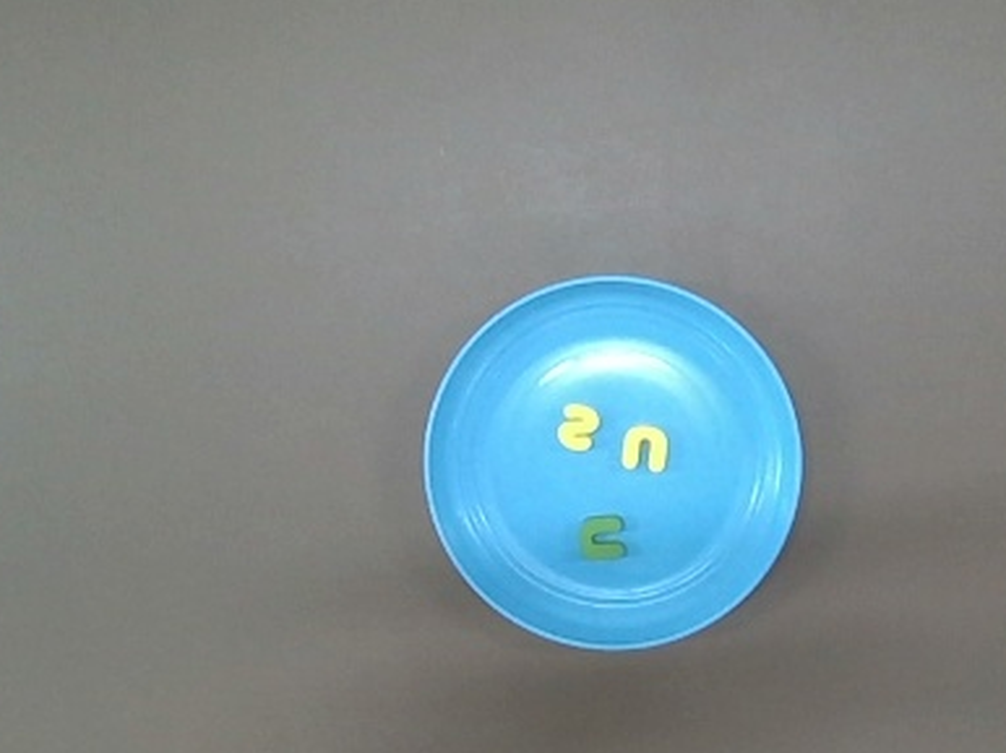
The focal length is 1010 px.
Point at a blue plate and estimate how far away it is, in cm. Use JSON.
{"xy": [613, 441], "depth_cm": 54.4}
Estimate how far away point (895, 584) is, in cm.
55.9
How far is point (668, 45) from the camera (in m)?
0.529
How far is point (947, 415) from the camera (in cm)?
54.9
